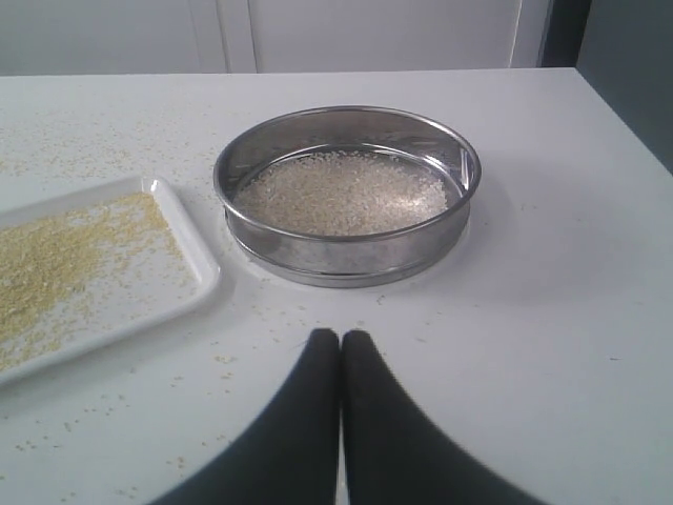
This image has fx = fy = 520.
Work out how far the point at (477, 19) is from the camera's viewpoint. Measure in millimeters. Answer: 828 mm or so.
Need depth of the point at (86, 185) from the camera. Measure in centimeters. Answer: 47.6 cm.
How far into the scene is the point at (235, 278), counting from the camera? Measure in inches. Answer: Roughly 14.6 in.
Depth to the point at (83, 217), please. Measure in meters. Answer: Roughly 0.430 m.
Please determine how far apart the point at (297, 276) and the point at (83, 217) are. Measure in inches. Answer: 7.8 in
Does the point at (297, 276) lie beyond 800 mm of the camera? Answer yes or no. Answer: no
